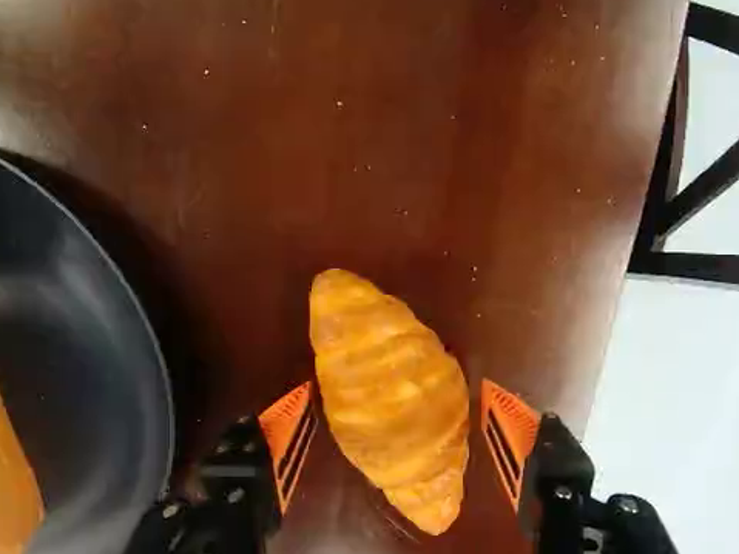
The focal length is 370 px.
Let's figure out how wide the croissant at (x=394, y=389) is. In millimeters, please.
The croissant at (x=394, y=389): about 65 millimeters.
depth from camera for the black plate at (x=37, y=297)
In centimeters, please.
The black plate at (x=37, y=297) sits about 17.8 centimeters away.
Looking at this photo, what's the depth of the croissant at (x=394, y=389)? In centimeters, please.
I'd say 15.8 centimeters.
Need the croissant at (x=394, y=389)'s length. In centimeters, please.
Best guess, 10.5 centimeters.
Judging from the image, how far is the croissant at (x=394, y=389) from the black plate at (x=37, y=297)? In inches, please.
About 7.1 inches, straight-line.
